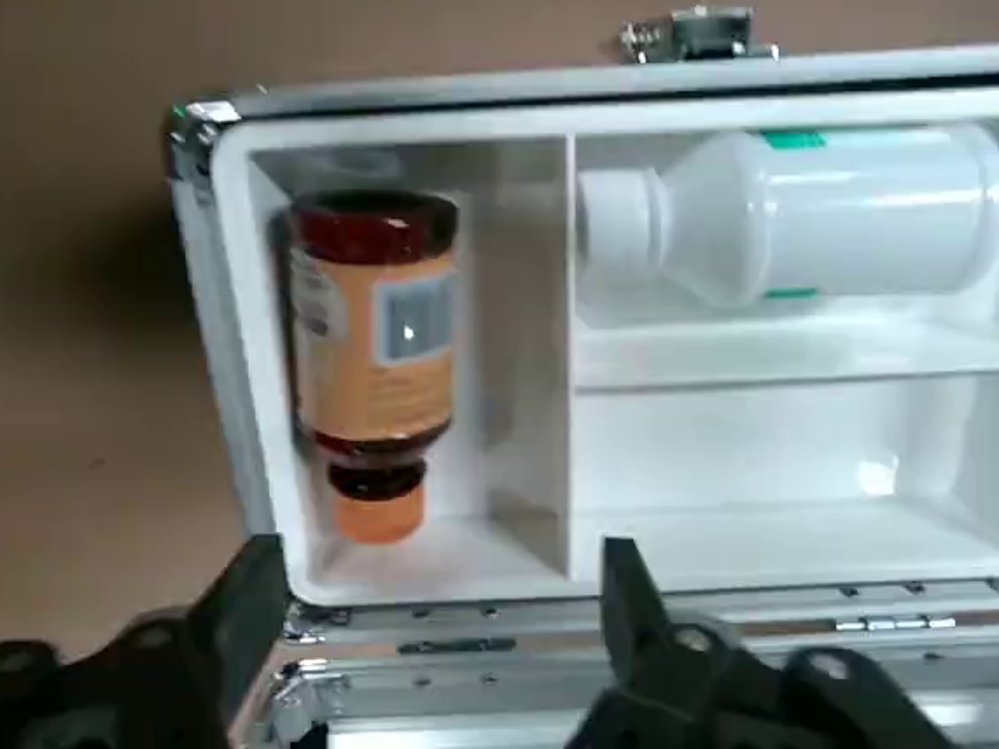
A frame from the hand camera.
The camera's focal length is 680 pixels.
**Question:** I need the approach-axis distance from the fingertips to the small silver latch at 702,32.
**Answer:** 0.008 m.

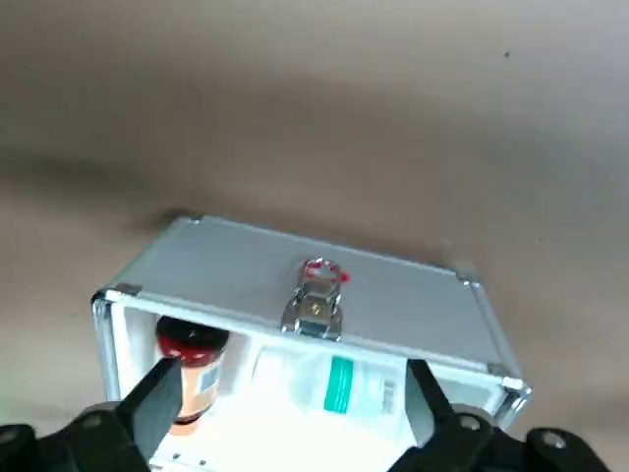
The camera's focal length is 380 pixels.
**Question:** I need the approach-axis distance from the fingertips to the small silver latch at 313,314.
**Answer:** 0.058 m.

